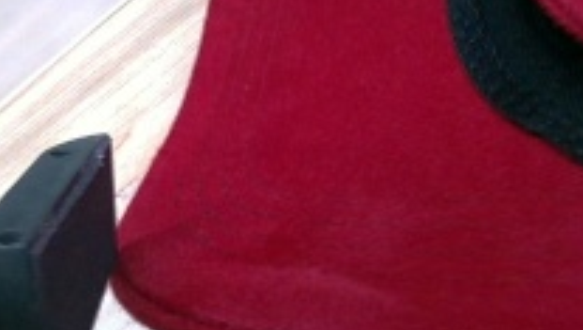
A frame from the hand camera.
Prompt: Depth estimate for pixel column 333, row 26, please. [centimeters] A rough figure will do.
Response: Close to 18 cm.

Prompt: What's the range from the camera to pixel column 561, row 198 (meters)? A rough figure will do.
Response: That's 0.12 m.

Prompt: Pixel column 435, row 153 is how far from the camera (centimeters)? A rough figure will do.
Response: Close to 14 cm.

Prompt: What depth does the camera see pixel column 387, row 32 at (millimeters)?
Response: Around 173 mm.

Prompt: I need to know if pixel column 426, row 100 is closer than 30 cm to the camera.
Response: Yes

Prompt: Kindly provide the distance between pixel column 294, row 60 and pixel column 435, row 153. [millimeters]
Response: It's about 53 mm.

